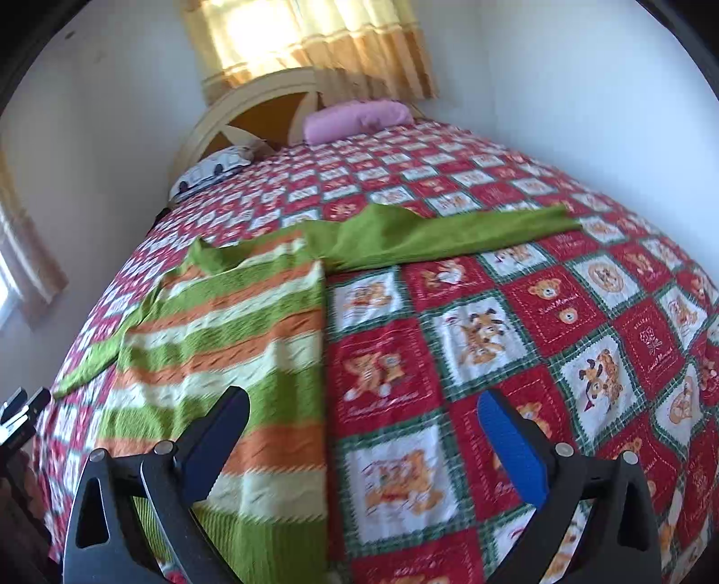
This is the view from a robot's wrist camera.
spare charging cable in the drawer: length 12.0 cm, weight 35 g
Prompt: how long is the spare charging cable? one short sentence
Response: The spare charging cable is 12.0 cm long.

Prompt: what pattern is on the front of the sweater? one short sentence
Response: It has horizontal green, orange and cream stripes.

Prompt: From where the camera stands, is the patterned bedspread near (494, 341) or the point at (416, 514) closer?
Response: the point at (416, 514)

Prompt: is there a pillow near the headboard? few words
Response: Yes, there is.

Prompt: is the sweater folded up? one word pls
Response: No

